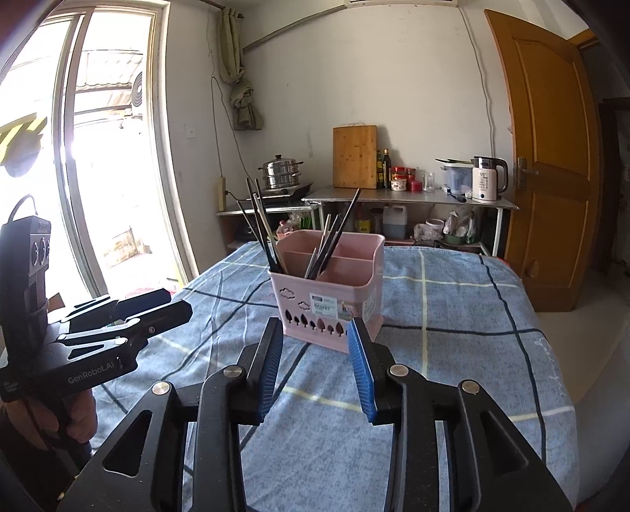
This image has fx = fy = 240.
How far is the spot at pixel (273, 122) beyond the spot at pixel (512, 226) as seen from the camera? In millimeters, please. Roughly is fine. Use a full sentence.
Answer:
Behind the spot at pixel (512, 226), at a greater camera distance, sits the spot at pixel (273, 122), by 599 millimetres.
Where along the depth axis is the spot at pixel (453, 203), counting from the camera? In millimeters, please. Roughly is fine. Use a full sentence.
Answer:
The spot at pixel (453, 203) lies at roughly 1030 millimetres from the camera.
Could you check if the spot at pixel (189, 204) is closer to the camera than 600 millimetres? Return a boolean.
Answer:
False
